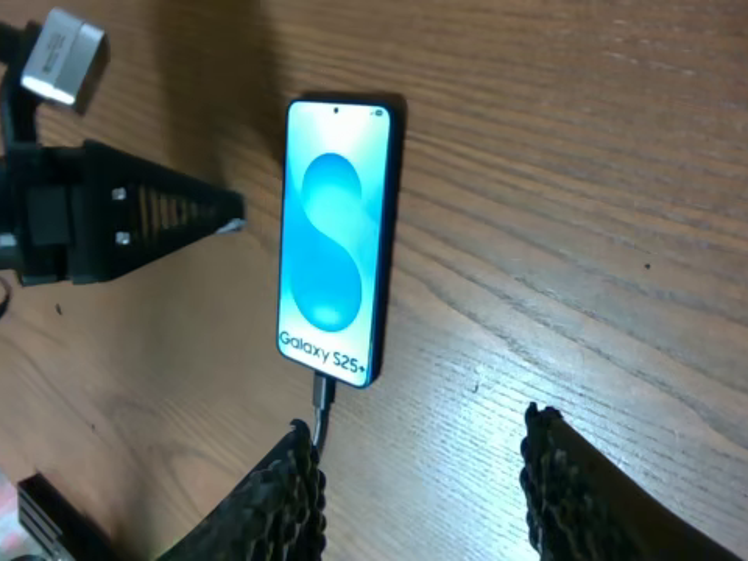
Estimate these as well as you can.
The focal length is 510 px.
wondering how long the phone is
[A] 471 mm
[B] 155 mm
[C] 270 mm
[B] 155 mm
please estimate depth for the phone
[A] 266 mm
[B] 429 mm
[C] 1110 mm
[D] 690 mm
[A] 266 mm
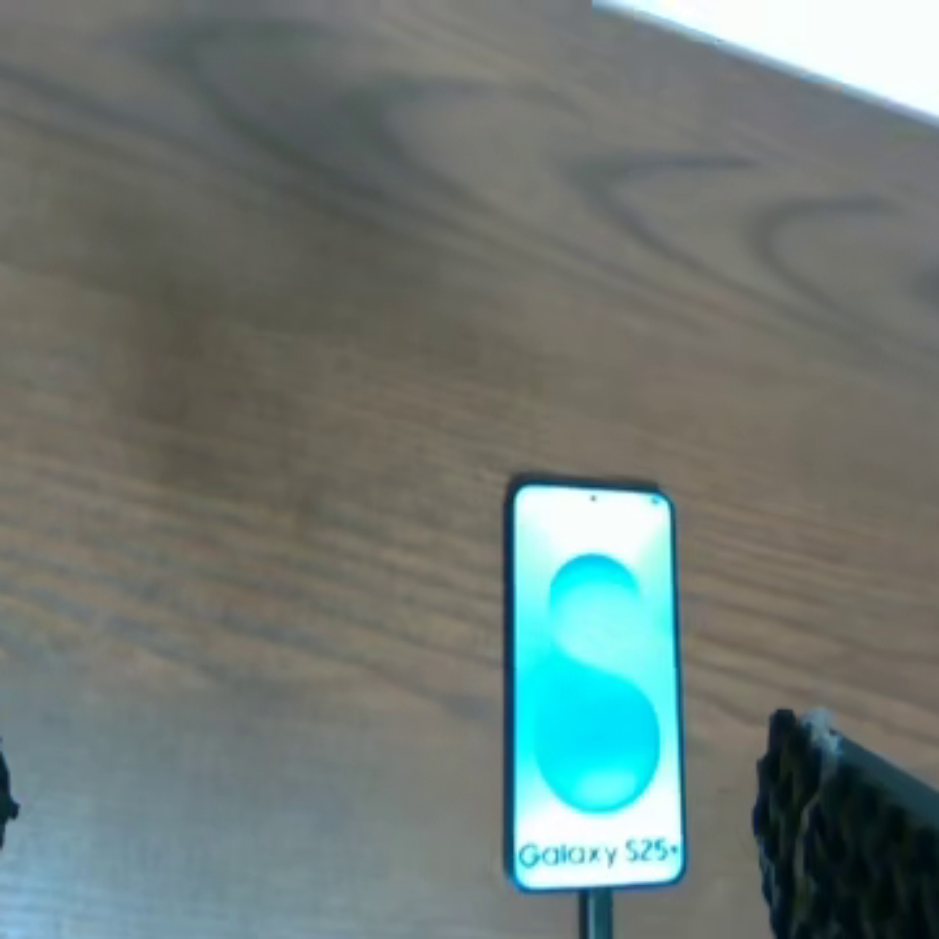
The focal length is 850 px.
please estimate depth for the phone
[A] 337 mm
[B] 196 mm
[A] 337 mm
